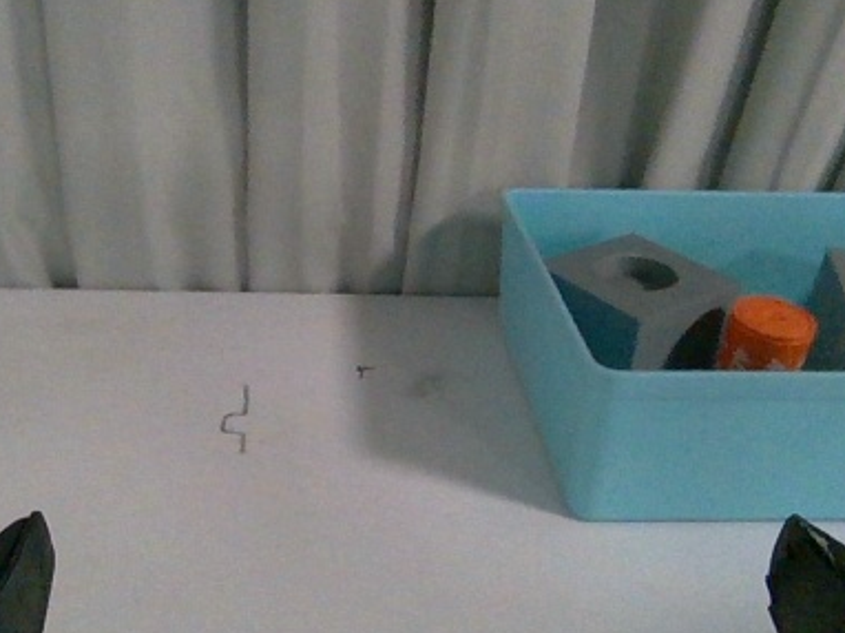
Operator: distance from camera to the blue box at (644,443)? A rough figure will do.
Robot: 44cm
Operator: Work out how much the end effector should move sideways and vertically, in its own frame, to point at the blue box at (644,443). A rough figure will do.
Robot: 16cm to the right and 20cm down
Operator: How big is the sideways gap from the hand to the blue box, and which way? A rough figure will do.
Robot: 16cm to the right
